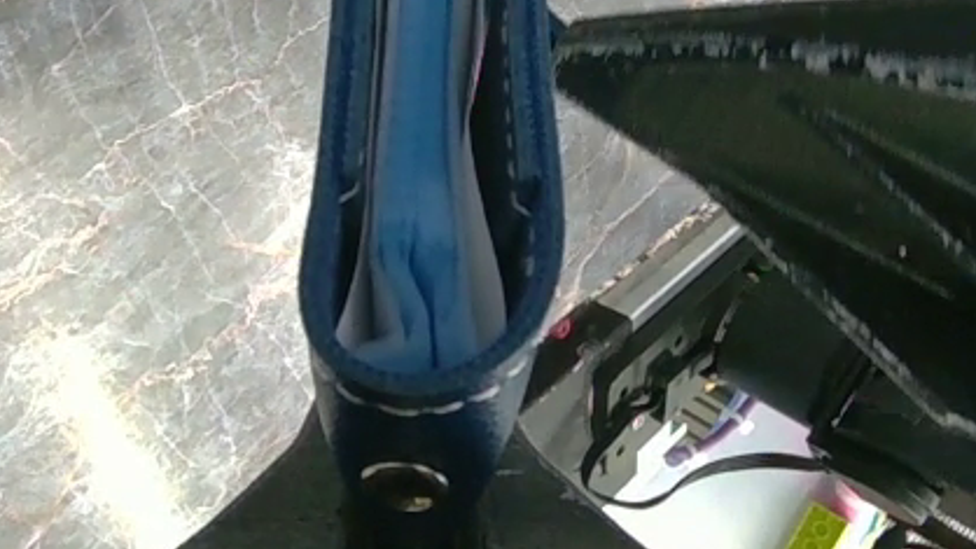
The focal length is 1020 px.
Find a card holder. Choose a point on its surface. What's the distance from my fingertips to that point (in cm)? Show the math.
Where the fingertips would meet: at (418, 374), depth ≈ 14.9 cm
Card holder: at (433, 220), depth ≈ 8.3 cm
Ahead = object depth − fingertip depth = 8.3 − 14.9 = -6.6 cm
Right of the fingertips ≈ 0.2 cm
Down from the fingertips ≈ -2.1 cm
Straight-line distance = √(ahead² + right² + down²) = √((-6.6)² + 0.2² + (-2.1)²) = 6.9 cm
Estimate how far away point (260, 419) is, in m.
0.289
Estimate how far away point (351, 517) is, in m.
0.087
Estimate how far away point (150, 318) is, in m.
0.244
